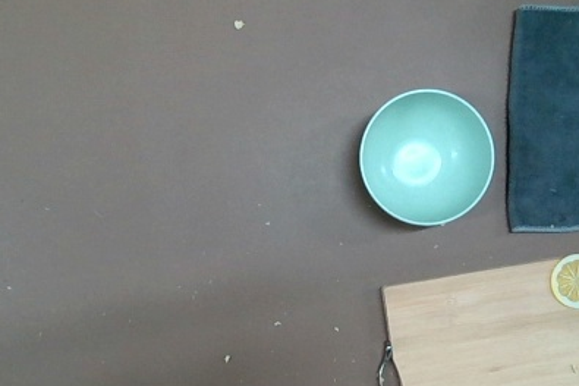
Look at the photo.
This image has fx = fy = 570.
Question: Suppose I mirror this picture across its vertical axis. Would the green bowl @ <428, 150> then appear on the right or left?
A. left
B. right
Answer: A.

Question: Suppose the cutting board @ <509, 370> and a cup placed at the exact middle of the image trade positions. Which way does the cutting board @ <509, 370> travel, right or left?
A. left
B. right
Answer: A.

